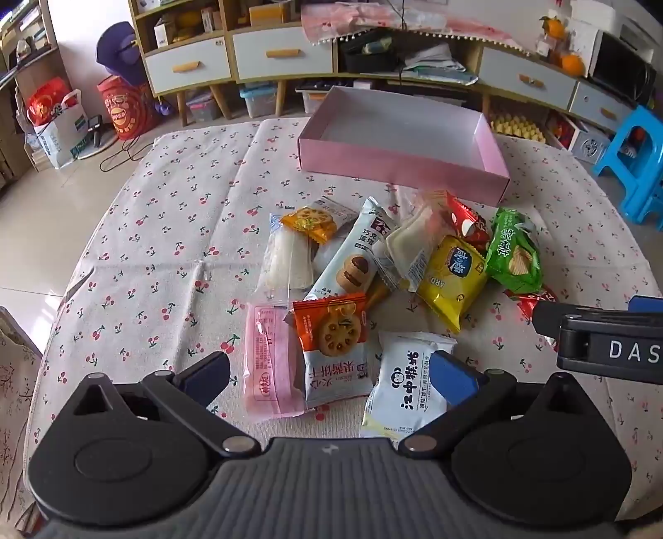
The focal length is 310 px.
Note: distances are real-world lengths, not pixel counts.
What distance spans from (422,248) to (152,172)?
1.294 feet

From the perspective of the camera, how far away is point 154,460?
48 mm

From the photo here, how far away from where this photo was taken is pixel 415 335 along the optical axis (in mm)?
230

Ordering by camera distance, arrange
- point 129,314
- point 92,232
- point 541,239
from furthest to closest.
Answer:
point 92,232 > point 541,239 > point 129,314

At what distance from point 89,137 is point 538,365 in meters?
1.924

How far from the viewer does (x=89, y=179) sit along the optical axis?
3.418 feet

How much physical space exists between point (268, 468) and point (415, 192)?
0.342m

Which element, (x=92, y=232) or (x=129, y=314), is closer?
(x=129, y=314)

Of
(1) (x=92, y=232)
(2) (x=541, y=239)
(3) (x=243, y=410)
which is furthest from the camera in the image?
(1) (x=92, y=232)

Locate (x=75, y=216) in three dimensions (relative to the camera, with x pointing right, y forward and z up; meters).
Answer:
(-1.026, 0.914, 0.265)

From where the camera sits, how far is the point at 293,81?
1.038m

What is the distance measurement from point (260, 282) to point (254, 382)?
8.8 cm

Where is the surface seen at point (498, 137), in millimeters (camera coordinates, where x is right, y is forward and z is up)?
(297, 438, 252)

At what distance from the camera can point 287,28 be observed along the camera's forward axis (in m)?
0.796

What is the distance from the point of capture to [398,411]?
0.650 ft

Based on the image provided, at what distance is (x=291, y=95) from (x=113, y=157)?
0.863 m

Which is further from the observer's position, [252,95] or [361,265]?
[252,95]

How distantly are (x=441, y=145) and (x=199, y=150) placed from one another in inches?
14.45

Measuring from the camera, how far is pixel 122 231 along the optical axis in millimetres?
322

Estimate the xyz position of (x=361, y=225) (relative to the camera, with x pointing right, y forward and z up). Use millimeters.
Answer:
(27, 254, 47)

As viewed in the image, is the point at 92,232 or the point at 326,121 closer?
the point at 326,121

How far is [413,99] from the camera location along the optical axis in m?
0.412

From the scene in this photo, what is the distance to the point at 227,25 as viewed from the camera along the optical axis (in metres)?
0.775
